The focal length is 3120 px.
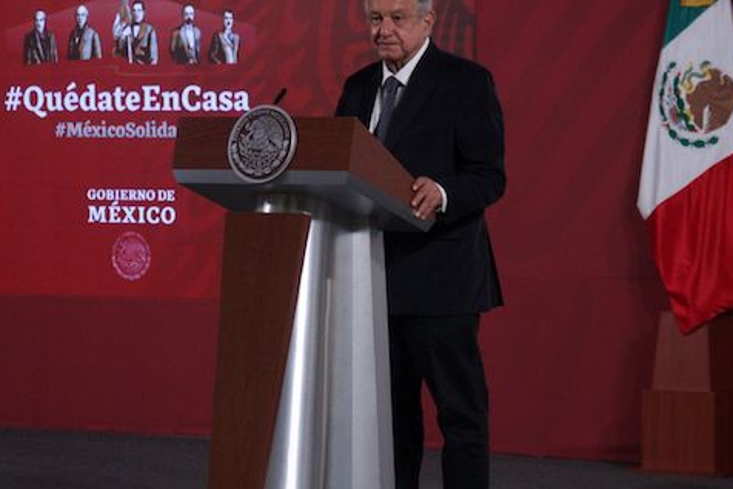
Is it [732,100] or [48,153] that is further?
[48,153]

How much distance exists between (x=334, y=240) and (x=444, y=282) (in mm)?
1039

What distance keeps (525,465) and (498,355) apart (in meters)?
0.82

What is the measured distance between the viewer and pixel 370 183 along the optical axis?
6.00 meters

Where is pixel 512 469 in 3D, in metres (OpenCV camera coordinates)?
(0.55, 0.85, 11.76)

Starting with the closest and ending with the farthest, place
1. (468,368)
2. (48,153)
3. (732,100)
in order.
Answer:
(468,368) < (732,100) < (48,153)

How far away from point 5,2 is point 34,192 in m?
0.87

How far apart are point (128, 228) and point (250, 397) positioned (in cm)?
767

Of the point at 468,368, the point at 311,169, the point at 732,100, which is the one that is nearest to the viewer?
the point at 311,169

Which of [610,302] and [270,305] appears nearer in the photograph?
[270,305]

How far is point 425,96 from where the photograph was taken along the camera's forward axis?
7.26 meters

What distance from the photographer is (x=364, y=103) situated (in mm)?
7492

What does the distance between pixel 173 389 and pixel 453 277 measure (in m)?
6.37

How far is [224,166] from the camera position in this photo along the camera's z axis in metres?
6.05

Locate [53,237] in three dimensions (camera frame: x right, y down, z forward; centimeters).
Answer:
(-140, -3, 1390)

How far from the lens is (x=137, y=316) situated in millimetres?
13679

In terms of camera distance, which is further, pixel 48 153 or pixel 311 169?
pixel 48 153

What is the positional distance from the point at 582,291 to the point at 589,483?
5.05 ft

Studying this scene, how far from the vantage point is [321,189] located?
5.94 m

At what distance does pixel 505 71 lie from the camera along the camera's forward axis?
12656 mm

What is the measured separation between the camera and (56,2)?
1391 cm

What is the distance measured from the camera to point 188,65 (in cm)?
1349

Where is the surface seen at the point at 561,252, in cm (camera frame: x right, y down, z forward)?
(78, 3, 1253)
